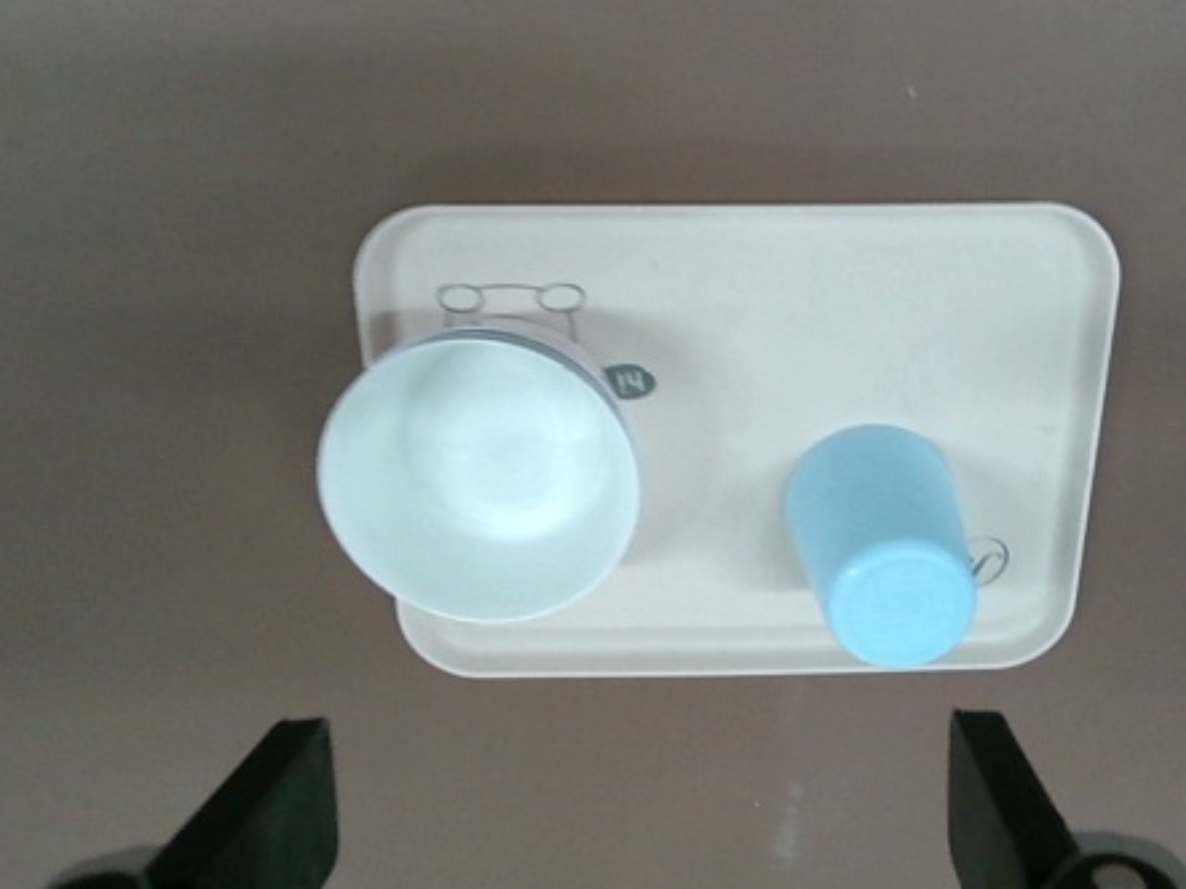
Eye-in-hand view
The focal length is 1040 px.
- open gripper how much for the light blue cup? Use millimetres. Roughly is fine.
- Approx. 62 millimeters.
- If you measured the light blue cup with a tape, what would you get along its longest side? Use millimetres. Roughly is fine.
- Approx. 98 millimeters.
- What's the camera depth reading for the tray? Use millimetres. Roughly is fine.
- Approx. 429 millimeters.
